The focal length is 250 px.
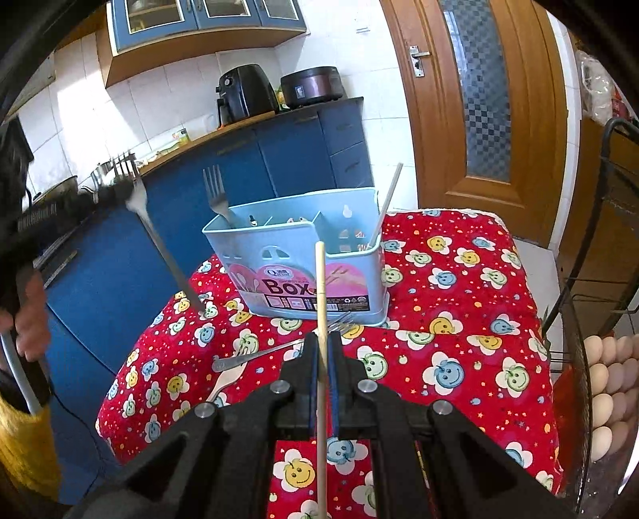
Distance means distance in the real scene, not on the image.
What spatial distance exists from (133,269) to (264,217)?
51.8 cm

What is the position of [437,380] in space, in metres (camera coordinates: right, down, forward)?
(0.107, 0.094, 0.191)

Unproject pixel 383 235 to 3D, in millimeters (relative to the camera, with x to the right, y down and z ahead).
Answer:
(106, -70, 399)

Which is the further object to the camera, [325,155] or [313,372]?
[325,155]

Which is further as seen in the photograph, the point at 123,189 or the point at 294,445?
the point at 294,445

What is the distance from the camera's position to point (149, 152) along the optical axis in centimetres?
81.1

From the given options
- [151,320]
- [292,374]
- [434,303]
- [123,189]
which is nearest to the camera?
[292,374]

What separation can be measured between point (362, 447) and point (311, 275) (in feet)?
0.544

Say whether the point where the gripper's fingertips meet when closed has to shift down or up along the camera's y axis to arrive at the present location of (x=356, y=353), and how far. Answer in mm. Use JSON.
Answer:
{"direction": "down", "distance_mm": 40}

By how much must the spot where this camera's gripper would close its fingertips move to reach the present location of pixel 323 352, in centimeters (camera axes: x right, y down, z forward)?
(0.0, -0.2, -2.0)

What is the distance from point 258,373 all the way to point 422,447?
219mm

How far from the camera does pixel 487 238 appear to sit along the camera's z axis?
0.317 metres

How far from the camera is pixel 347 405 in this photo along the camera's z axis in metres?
0.075

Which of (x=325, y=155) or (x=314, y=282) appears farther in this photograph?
(x=325, y=155)

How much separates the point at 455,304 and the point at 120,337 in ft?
2.636

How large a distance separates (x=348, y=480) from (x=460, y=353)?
151mm

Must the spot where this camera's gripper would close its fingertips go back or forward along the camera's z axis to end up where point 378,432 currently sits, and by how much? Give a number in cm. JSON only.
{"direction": "back", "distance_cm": 7.0}

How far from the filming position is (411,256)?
341mm

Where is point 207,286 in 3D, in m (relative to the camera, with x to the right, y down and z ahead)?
(-0.207, 0.017, 0.416)

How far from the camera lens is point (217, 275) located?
429 millimetres

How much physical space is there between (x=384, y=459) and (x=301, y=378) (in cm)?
4.4

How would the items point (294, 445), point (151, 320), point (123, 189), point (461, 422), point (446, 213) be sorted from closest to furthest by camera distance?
point (461, 422) < point (123, 189) < point (294, 445) < point (446, 213) < point (151, 320)

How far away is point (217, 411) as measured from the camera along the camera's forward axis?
6.5cm

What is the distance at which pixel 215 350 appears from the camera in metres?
0.287

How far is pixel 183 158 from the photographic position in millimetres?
560

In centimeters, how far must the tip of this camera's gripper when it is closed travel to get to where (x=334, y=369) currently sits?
3.9

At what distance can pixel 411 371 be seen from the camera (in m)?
0.204
